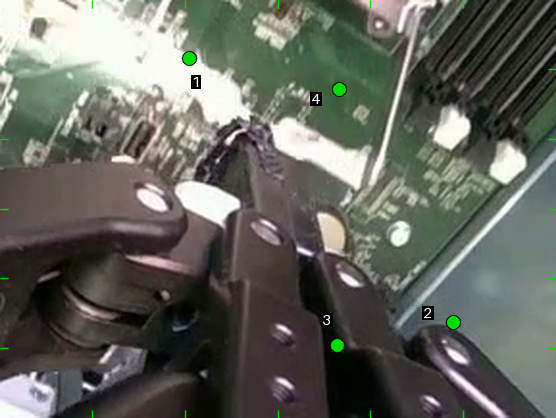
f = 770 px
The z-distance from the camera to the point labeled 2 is 23.6 centimetres.
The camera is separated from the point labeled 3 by 11.4 centimetres.
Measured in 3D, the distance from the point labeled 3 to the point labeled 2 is 13.1 centimetres.
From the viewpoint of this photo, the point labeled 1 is 21.8 centimetres away.
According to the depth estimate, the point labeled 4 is 22.6 centimetres from the camera.
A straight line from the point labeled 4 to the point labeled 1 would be 4.4 centimetres long.
